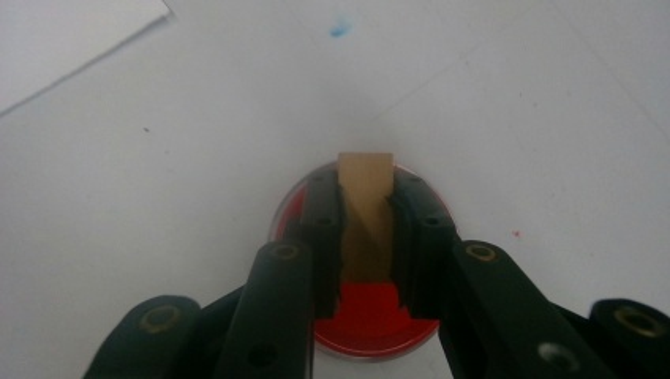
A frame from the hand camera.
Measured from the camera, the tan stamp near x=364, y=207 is 9.8 cm away.
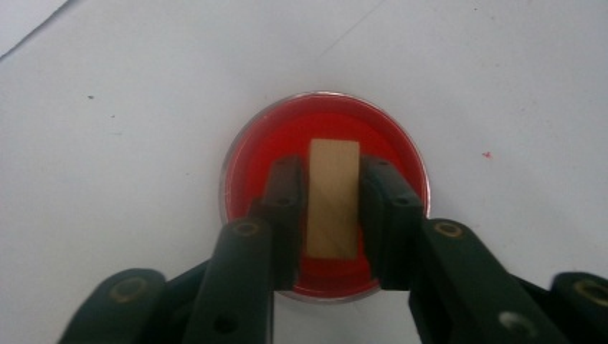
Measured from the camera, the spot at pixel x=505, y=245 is 13.2 cm away.
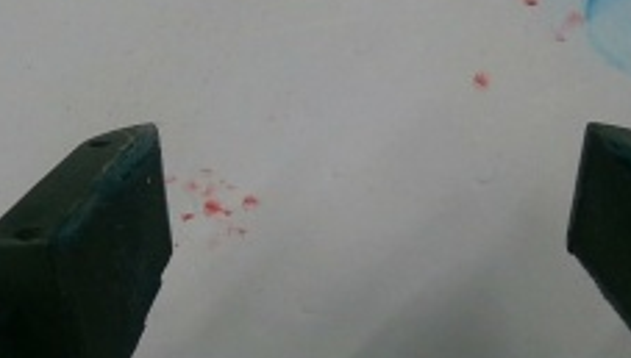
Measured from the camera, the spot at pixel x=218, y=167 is 16.2 cm away.
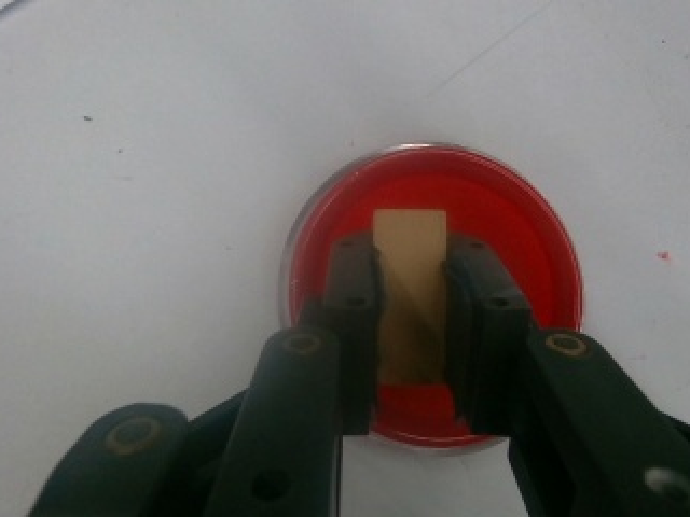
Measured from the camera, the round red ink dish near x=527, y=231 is 12.5 cm away.
